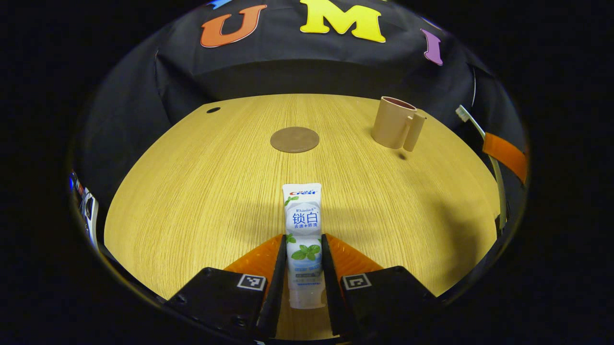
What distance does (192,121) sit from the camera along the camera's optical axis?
14.28 inches

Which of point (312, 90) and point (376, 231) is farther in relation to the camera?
point (312, 90)

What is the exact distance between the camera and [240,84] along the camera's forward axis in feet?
1.446

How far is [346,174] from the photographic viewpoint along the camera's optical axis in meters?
0.208

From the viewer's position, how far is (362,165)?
0.223 metres

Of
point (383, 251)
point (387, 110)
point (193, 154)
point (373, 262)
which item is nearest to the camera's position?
point (373, 262)

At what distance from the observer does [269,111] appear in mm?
376

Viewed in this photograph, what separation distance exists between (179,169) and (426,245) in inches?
15.68

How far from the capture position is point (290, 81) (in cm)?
46.3

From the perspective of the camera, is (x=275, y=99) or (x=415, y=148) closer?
(x=415, y=148)

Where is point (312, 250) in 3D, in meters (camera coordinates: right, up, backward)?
(0.005, -0.070, -0.113)

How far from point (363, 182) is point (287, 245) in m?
0.135

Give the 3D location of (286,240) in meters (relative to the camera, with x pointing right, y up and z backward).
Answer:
(-0.017, -0.064, -0.123)

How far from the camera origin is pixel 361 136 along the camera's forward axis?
0.286 m

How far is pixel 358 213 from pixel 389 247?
0.059m

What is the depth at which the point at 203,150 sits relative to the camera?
9.66 inches

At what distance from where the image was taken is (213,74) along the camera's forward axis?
37.1 cm

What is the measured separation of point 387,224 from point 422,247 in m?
0.063

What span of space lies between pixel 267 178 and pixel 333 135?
0.161m

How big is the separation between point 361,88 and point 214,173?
0.605 meters

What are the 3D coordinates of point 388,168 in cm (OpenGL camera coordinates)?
(13.2, 1.4, -22.0)

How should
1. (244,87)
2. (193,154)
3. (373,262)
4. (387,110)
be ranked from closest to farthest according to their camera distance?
(373,262), (387,110), (193,154), (244,87)

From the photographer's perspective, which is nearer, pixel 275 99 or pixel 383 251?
pixel 383 251
